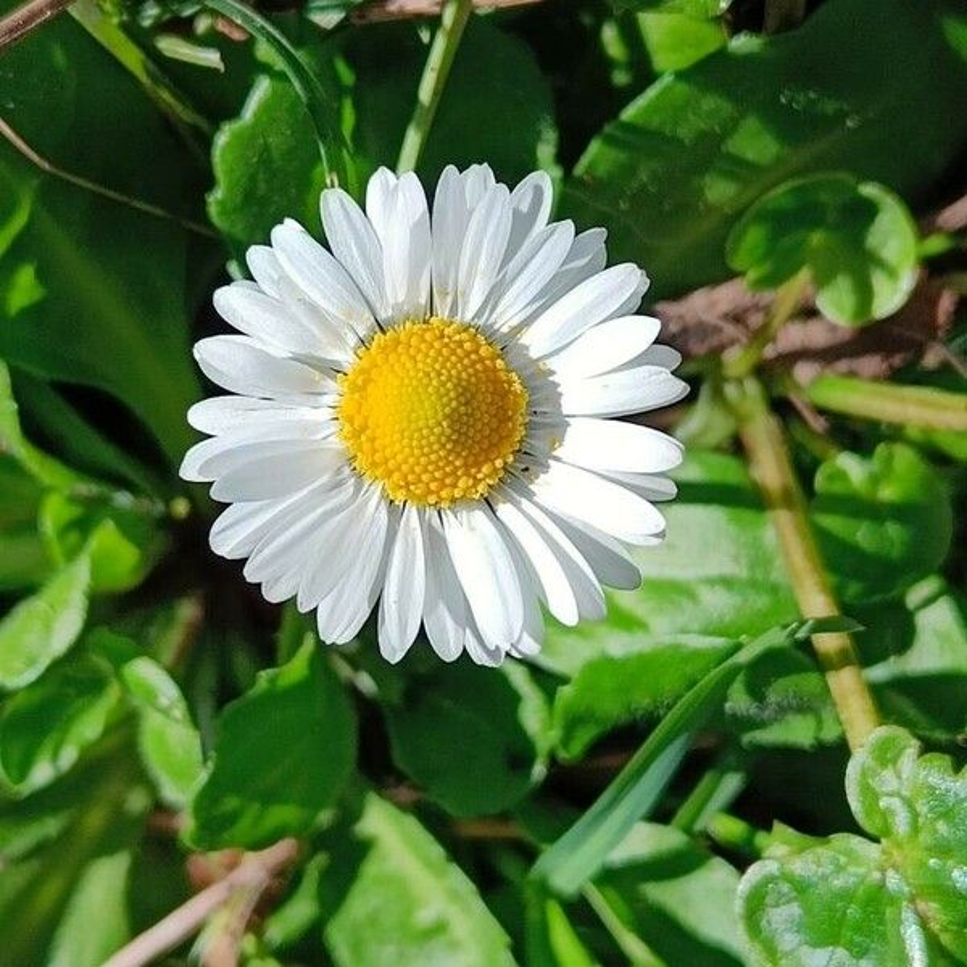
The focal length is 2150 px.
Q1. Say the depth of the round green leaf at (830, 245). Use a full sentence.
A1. From the lens, the round green leaf at (830, 245) is about 11.3 centimetres away.

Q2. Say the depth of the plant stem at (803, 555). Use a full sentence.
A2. From the lens, the plant stem at (803, 555) is about 11.0 centimetres away.

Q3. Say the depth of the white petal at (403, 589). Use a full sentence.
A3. From the lens, the white petal at (403, 589) is about 10.2 centimetres away.

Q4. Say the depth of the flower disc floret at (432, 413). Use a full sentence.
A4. From the lens, the flower disc floret at (432, 413) is about 10.1 centimetres away.

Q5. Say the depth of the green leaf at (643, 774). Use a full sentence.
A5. From the lens, the green leaf at (643, 774) is about 10.7 centimetres away.

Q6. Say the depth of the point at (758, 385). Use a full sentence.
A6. From the lens, the point at (758, 385) is about 11.9 centimetres away.

